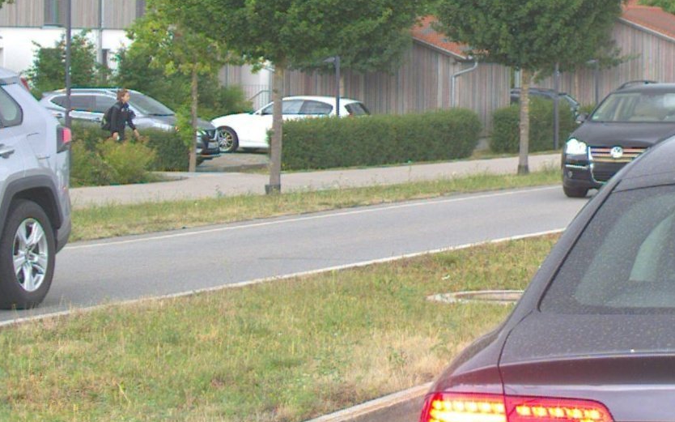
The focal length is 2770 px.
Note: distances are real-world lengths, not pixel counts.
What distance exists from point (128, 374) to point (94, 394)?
2.01 ft

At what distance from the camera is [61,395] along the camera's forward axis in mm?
12356

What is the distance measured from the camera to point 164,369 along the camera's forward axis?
13.3 meters

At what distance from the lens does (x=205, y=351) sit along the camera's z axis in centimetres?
1420

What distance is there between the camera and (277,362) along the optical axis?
1380 cm

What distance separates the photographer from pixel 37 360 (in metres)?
13.7

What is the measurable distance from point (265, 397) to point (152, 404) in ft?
1.95

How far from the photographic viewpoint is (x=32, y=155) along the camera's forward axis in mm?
17728

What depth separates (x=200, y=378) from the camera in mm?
13010

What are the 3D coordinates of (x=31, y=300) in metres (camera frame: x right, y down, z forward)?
(-1.97, 0.57, 17.93)

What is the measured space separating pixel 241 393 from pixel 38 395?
0.96m

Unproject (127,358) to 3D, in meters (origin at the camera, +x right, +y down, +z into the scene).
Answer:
(-1.05, 0.73, 13.89)

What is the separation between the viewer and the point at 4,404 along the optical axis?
1211cm

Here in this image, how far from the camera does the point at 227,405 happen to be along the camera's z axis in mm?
12052

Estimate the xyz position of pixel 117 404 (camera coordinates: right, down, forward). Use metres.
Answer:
(-0.97, 0.85, 12.24)

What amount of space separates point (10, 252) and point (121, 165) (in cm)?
2968
